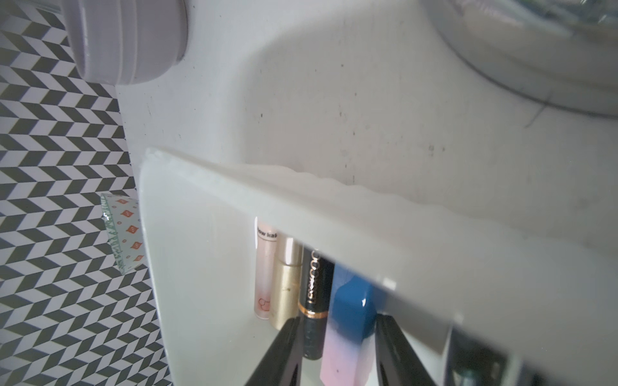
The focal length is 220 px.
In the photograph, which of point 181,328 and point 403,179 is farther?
point 181,328

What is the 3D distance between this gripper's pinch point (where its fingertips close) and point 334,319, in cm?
0.3

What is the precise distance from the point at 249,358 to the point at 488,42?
0.690 feet

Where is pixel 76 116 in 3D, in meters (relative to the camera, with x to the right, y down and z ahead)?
(-0.454, -0.145, 0.395)

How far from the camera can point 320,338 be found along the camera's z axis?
0.109m

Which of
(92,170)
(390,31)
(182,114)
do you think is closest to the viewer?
(390,31)

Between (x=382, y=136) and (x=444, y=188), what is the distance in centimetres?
3.1

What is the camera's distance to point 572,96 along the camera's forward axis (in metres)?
0.055

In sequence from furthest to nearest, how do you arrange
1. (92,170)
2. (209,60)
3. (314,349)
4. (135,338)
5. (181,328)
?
(135,338), (92,170), (209,60), (181,328), (314,349)

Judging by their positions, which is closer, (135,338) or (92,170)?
(92,170)

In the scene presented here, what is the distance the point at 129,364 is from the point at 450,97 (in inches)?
28.69

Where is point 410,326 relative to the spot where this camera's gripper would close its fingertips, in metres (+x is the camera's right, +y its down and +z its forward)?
(0.033, 0.001, 0.001)

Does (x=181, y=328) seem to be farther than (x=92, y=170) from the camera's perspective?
No

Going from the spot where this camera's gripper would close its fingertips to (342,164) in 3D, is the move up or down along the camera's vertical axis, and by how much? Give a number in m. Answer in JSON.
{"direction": "up", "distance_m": 0.068}

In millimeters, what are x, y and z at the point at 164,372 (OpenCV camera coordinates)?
(-396, 395, 532)

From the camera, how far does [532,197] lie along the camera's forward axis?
0.064 m

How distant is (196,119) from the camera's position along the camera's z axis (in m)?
0.200

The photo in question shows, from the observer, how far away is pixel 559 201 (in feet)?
0.199

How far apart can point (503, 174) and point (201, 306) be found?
0.567 feet

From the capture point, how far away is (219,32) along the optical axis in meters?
0.154

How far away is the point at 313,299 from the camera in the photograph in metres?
0.104

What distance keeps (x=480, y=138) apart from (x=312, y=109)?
74mm

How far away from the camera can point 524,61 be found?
59 millimetres

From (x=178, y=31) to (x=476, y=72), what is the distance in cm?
20.8

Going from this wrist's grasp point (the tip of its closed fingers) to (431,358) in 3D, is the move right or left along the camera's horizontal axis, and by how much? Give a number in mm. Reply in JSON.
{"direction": "right", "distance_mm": 41}

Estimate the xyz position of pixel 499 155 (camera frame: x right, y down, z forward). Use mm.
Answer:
(55, -14, 68)

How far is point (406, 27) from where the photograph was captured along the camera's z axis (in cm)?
7.9
